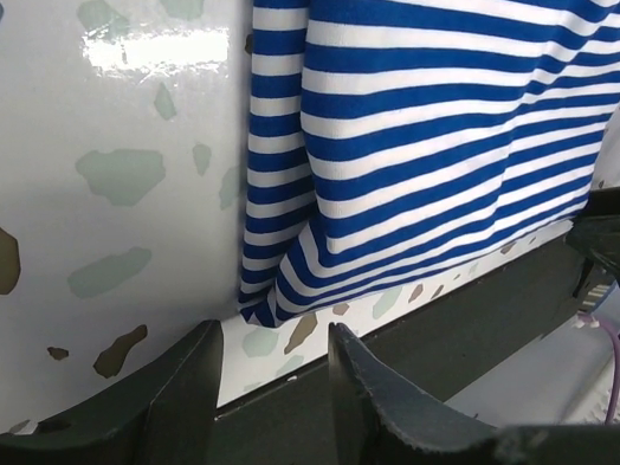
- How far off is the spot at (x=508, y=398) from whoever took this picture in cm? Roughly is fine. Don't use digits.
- Forty-five centimetres.
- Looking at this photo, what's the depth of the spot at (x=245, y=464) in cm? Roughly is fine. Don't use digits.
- Twenty centimetres.
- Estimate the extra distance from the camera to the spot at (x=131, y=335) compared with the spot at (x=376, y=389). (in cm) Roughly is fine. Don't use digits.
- Four centimetres.
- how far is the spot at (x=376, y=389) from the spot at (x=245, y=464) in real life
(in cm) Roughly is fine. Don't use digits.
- Fourteen centimetres.
